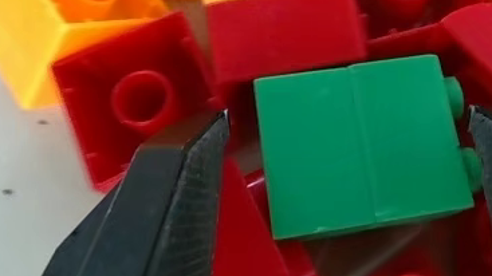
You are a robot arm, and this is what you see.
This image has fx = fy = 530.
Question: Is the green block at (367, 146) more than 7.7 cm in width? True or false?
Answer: false

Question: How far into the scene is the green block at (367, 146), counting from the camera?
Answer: 9.6 cm

